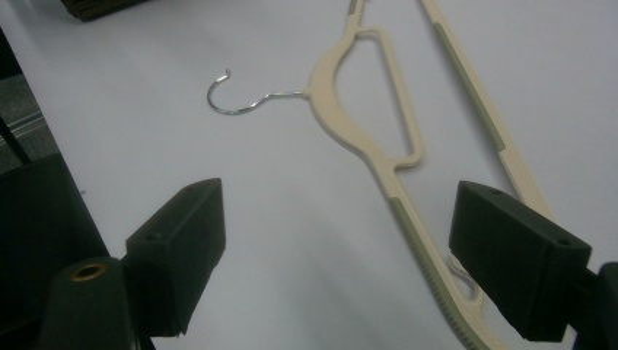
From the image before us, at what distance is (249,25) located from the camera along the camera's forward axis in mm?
309

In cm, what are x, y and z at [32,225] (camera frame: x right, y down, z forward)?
(-24.7, 4.5, 28.2)

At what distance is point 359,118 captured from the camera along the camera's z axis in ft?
0.767

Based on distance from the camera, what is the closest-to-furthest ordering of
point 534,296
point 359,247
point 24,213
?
1. point 534,296
2. point 359,247
3. point 24,213

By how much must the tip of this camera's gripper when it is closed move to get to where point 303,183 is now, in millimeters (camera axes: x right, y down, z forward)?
(-12, -1, 92)

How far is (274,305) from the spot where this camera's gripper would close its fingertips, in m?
0.084

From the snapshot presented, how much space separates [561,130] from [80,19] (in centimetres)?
43.7

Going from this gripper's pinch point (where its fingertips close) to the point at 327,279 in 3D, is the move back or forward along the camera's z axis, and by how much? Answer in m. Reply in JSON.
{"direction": "forward", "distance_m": 0.057}

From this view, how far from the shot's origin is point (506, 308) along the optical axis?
76 millimetres

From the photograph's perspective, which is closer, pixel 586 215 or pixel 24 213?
pixel 586 215

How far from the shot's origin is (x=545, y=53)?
26.9 cm

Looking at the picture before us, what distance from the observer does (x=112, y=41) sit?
301mm

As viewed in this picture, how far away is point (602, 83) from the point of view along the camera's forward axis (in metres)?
0.246

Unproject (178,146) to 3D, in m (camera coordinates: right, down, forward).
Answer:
(-0.093, -0.020, 0.225)

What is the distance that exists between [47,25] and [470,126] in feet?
1.338

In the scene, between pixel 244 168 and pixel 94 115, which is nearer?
pixel 244 168

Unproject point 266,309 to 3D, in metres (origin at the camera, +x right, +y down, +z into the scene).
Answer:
(-0.022, 0.069, 0.163)

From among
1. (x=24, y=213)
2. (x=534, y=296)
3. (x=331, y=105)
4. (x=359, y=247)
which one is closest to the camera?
(x=534, y=296)

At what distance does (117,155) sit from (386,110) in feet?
0.648

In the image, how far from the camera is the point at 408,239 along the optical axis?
0.180m

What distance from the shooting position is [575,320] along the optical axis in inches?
2.60

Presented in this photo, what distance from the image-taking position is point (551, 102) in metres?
0.236

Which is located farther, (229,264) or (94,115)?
(94,115)

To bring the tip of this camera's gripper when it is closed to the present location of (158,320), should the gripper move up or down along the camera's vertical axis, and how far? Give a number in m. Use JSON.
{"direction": "down", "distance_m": 0.024}

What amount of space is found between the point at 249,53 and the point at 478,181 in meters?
0.213

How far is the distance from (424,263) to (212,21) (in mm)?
295

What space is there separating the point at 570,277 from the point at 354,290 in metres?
0.111
